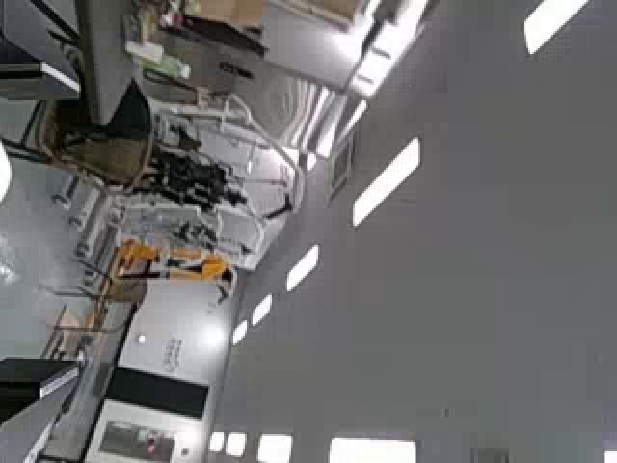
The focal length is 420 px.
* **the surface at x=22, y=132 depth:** 2.19 m
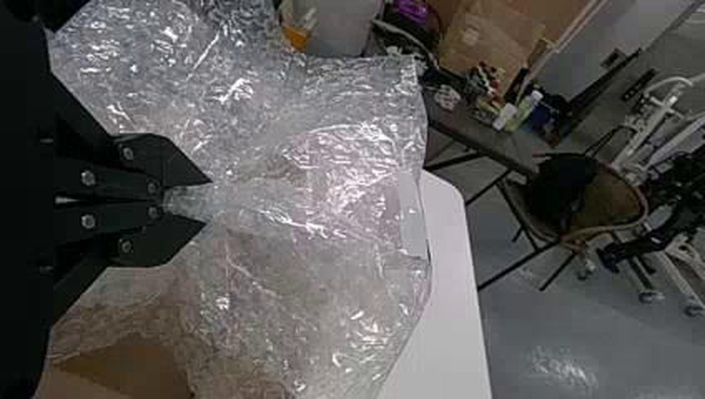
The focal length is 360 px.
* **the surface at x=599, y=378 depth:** 1.90 m
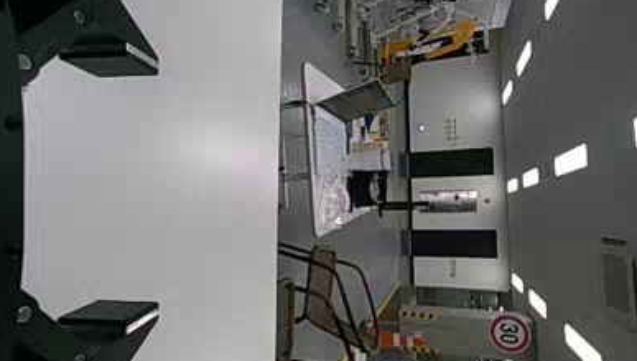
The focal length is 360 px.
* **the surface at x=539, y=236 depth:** 6.27 m
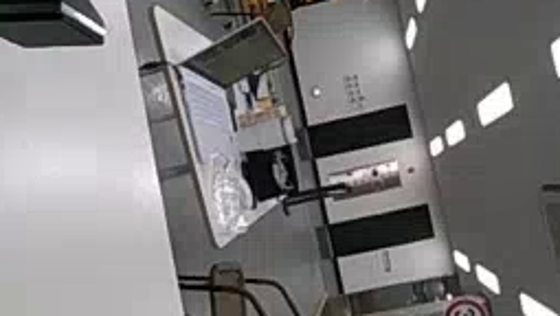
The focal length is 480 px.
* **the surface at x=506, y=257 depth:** 5.79 m
